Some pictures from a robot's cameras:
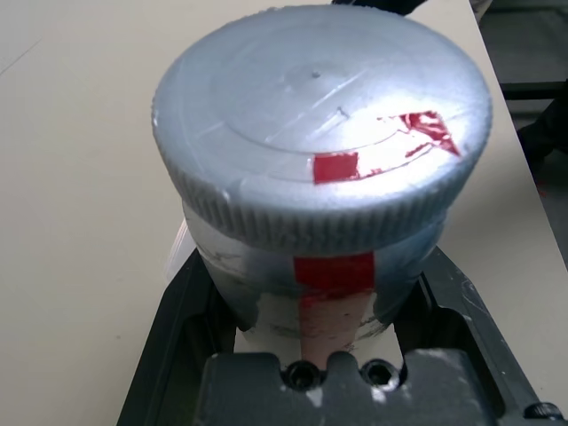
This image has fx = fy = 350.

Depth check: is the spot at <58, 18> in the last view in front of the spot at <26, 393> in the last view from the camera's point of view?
Nope
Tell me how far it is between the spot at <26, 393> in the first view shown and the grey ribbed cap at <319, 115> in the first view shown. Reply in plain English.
Estimated: 25.4 cm.
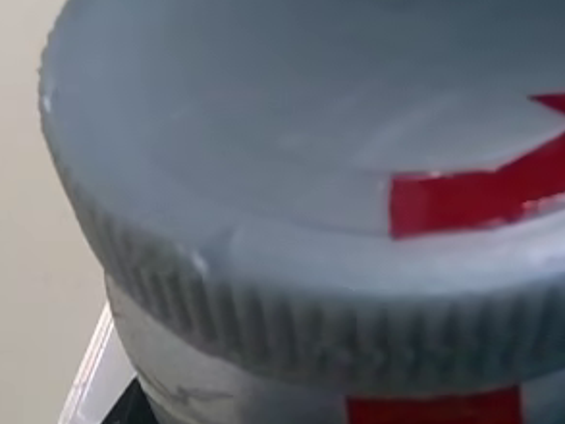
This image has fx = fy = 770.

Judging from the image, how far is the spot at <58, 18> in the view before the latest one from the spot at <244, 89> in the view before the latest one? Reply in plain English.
Roughly 64.6 cm in a straight line.
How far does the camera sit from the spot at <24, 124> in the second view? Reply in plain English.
37.4 cm from the camera.
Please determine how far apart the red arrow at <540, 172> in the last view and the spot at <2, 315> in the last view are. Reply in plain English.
approx 27.5 cm
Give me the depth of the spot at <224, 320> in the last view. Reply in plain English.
5.5 cm.
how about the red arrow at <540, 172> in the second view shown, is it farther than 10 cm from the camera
Nope
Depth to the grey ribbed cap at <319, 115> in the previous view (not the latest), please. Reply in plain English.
It's roughly 5.7 cm from the lens.
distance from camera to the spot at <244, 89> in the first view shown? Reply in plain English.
6.1 cm from the camera.
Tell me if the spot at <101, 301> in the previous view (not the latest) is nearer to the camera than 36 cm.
Yep
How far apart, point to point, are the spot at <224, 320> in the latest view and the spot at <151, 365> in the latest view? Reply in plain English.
1.6 cm or so.
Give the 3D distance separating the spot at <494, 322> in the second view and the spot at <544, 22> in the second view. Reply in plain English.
I get 2.6 cm.
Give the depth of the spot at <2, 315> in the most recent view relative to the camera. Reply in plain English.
It's roughly 29.2 cm from the lens.
